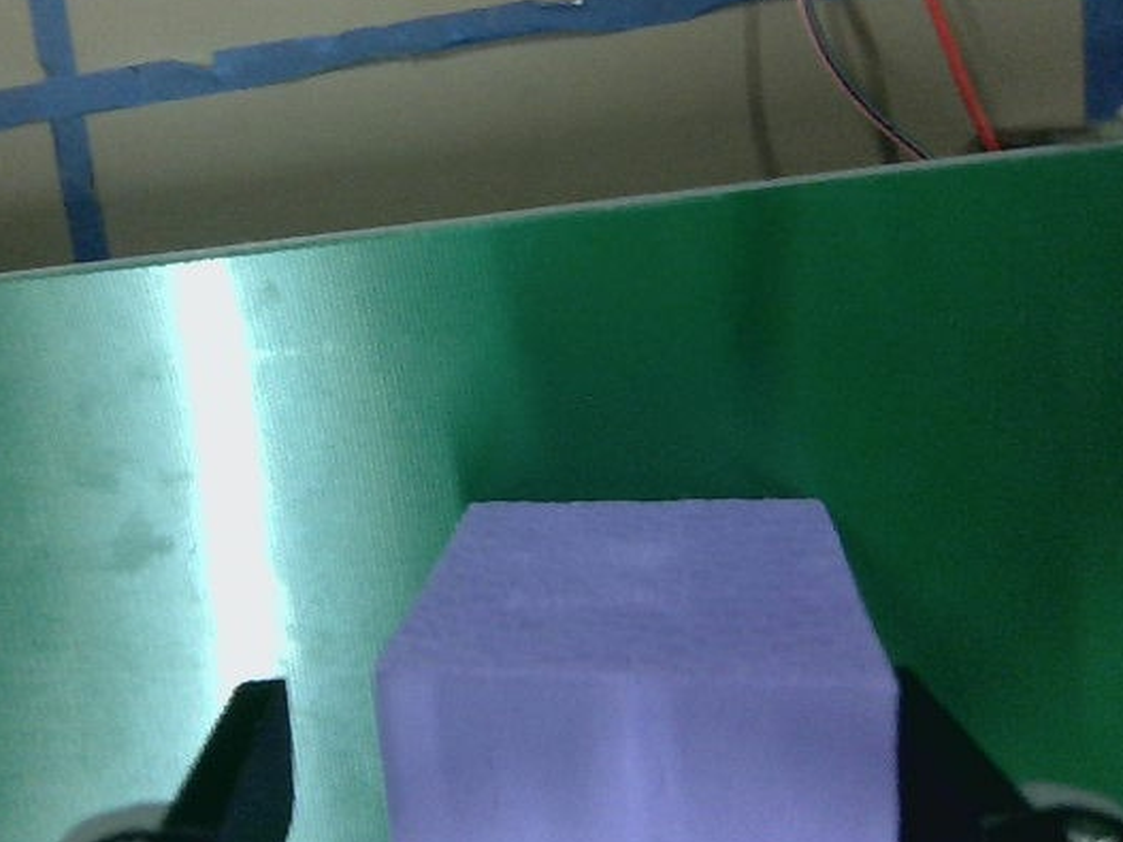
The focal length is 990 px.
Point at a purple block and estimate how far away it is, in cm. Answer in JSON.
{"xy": [636, 676], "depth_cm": 11.6}
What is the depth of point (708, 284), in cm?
15.7
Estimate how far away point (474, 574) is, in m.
0.144
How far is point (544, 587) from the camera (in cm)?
13.9
